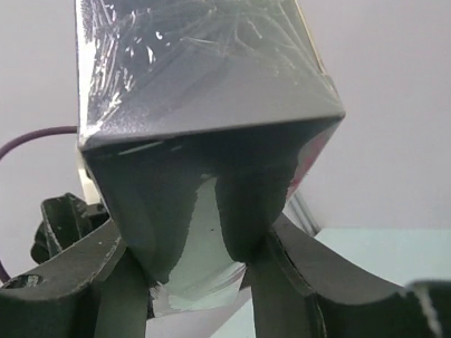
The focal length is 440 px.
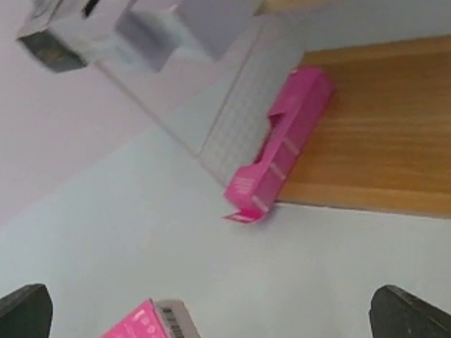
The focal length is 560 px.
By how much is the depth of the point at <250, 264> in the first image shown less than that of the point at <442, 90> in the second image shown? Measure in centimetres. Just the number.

37.1

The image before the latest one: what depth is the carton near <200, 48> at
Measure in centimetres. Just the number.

7.0

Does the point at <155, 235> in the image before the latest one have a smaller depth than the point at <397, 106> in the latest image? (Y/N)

Y

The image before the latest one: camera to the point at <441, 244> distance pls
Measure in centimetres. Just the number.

82.0

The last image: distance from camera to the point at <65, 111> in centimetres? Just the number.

76.5

